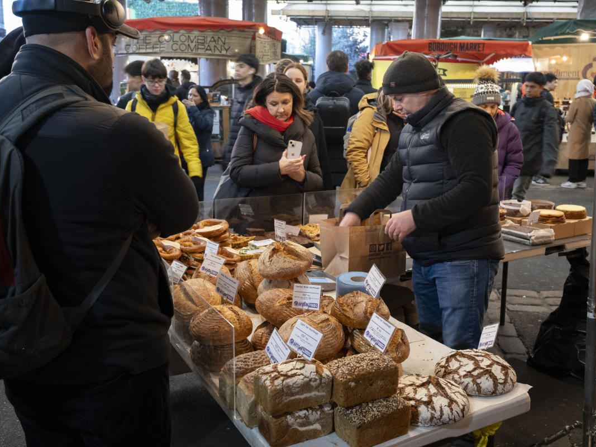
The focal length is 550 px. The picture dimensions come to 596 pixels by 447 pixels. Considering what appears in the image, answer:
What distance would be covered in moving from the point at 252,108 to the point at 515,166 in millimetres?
2784

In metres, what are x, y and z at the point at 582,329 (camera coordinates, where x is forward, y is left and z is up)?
(3.29, -1.71, -0.64)

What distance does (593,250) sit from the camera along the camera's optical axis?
2.01m

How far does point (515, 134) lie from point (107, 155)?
450 centimetres

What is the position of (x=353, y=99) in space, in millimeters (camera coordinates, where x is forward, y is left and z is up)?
(5812, -593, 1313)

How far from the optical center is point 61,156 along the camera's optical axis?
1.25 meters

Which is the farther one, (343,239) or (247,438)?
(343,239)

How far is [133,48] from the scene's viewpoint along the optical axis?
9.69 meters

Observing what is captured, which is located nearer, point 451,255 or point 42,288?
point 42,288

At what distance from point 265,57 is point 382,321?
31.3 feet

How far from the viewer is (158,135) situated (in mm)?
1349

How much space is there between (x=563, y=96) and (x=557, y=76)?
2.06 ft

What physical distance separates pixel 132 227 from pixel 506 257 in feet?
7.87

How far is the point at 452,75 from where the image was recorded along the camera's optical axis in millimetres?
13944

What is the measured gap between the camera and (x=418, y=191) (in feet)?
7.93

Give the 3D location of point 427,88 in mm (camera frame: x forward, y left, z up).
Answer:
(2284, -540, 562)

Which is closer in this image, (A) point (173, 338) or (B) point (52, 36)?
(B) point (52, 36)

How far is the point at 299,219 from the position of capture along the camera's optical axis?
3.68 meters

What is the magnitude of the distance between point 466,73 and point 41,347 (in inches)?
554

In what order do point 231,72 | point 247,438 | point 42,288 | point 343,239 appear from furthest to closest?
point 231,72 > point 343,239 > point 247,438 > point 42,288

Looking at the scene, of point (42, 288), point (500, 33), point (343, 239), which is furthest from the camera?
point (500, 33)

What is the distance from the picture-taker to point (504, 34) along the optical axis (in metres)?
35.9

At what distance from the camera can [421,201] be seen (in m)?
2.41
